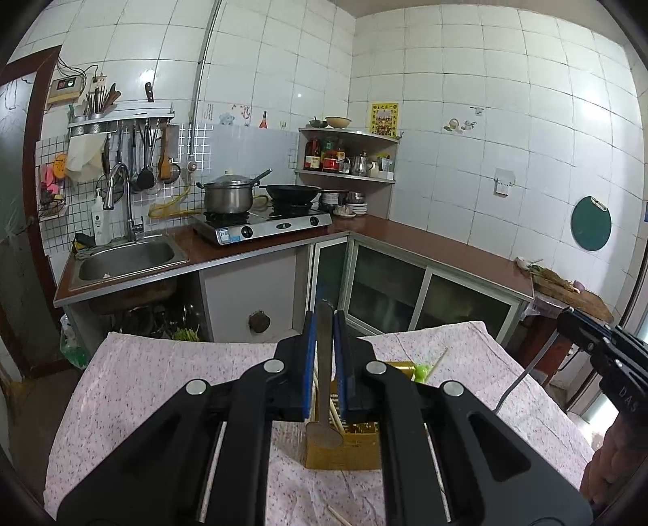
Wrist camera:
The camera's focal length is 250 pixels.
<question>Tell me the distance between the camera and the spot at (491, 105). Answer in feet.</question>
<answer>3.8 feet.</answer>
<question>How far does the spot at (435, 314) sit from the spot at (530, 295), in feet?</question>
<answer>1.8 feet.</answer>
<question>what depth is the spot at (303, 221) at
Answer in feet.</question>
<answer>4.3 feet.</answer>
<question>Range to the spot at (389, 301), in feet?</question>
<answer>4.8 feet.</answer>
